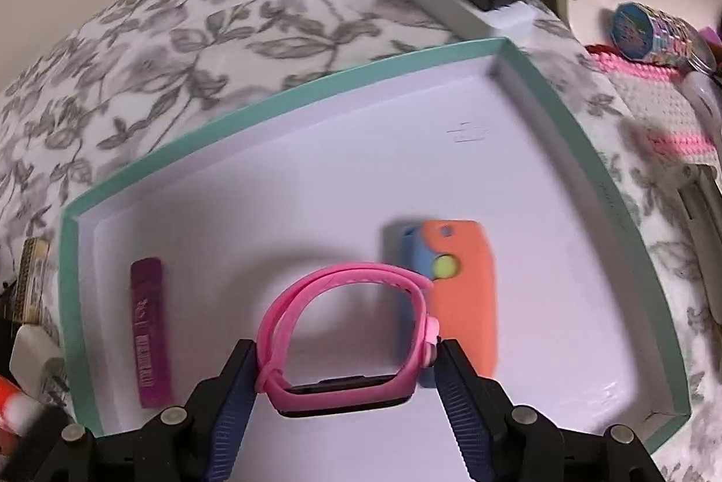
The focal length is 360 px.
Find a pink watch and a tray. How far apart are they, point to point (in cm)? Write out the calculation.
Pink watch: pixel (338, 394), depth ≈ 10.5 cm
Tray: pixel (305, 179), depth ≈ 18.3 cm
Offset in the image plane ≈ 8.5 cm
Depth offset = 18.3 − 10.5 = 7.8 cm
Total distance = √(offset in the image plane² + depth offset²) = √(8.5² + 7.8²) = 11.5 cm
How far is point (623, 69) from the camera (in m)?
0.194
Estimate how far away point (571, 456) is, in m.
0.062
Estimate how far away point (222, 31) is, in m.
0.233
